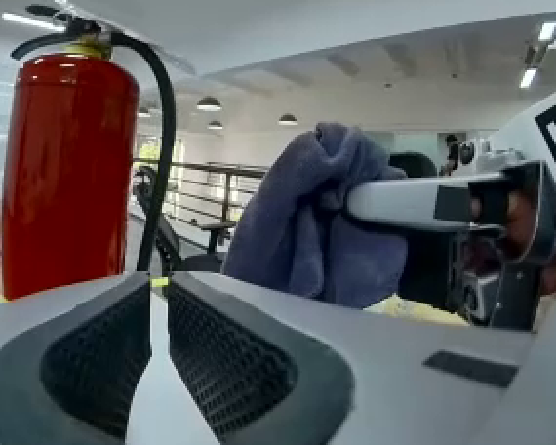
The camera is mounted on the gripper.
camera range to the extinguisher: 206 millimetres
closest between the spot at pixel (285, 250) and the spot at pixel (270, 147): The spot at pixel (285, 250)
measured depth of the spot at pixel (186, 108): 4779 millimetres
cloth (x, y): (313, 215)
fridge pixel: No fridge in view
